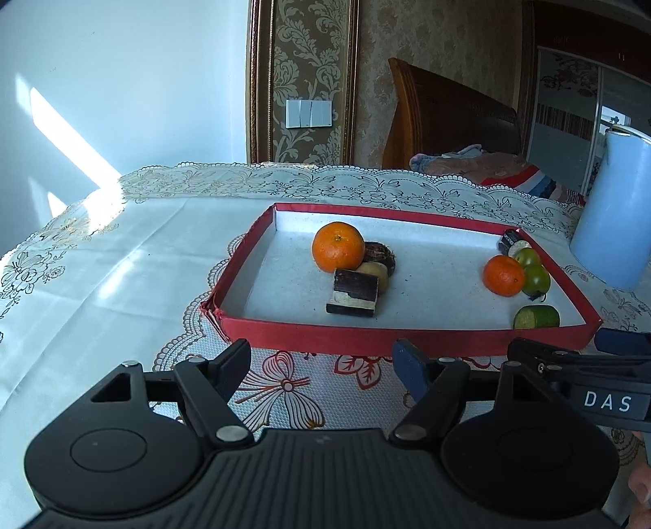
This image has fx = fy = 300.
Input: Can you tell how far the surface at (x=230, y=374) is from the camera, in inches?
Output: 4.4 inches
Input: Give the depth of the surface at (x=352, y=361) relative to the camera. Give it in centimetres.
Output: 20.1 centimetres
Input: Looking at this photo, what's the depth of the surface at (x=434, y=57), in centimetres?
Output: 117.8 centimetres
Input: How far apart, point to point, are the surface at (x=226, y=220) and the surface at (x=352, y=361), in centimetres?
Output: 26.2 centimetres
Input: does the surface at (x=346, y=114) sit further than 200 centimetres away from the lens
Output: no
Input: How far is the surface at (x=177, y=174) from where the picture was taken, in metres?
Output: 0.570 metres
